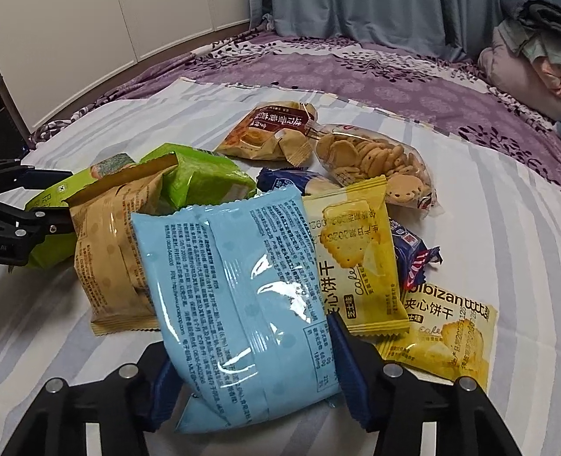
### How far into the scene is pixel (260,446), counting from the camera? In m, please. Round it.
0.09 meters

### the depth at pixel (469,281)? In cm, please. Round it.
14 centimeters

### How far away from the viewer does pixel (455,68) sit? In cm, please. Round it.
79 centimeters

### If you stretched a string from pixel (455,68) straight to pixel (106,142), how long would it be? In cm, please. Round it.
122 centimeters

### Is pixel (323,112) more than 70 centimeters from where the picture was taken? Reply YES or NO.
NO

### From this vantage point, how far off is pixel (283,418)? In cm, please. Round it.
10 centimeters

